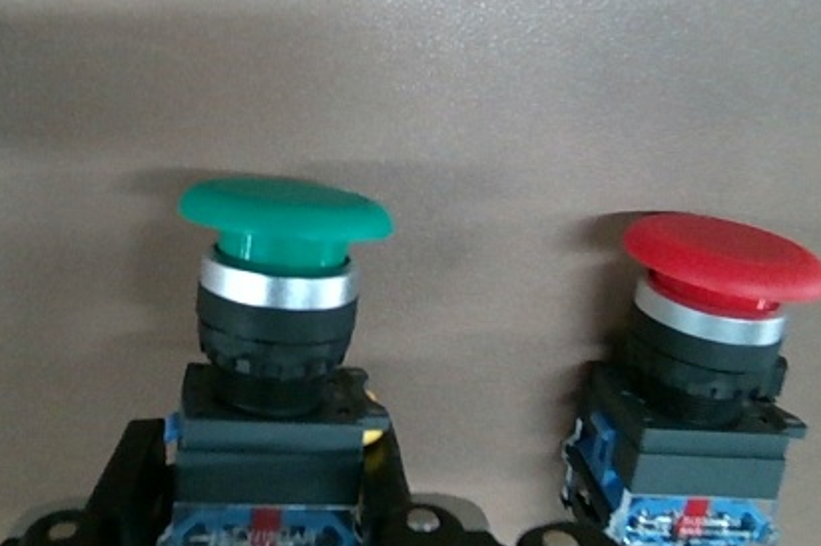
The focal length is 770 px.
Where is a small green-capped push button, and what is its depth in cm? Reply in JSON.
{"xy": [285, 226], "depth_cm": 12.8}
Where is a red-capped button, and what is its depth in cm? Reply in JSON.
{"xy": [718, 266], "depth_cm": 14.8}
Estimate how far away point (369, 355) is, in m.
0.177
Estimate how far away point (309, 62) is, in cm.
16.2
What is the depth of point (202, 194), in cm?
13.5
